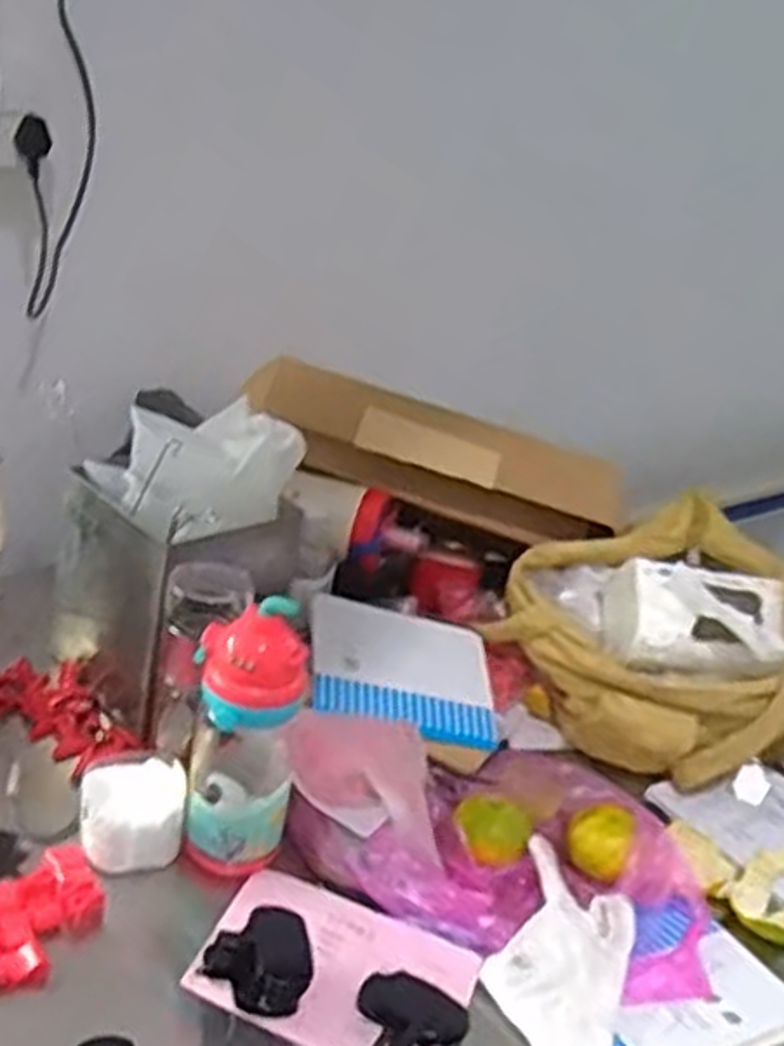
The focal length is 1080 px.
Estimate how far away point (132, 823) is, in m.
0.798
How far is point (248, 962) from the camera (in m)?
0.690
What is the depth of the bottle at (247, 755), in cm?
79.2
